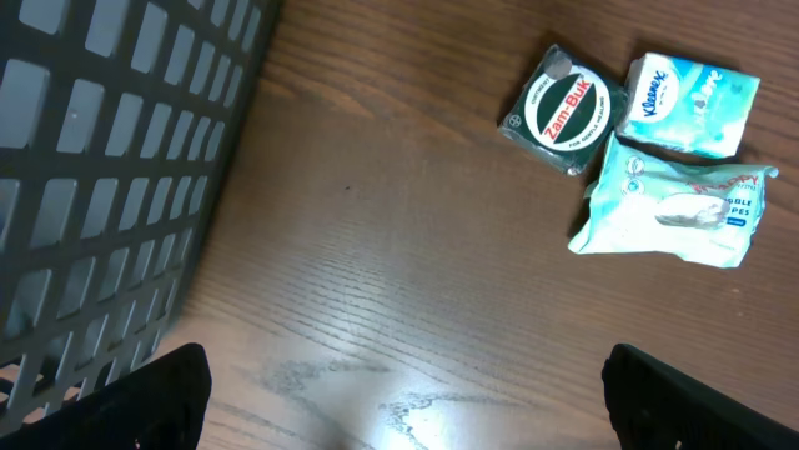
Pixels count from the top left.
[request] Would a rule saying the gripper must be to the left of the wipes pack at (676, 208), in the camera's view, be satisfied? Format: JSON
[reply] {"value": "yes"}
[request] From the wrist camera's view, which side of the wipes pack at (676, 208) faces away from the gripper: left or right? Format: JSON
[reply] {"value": "right"}
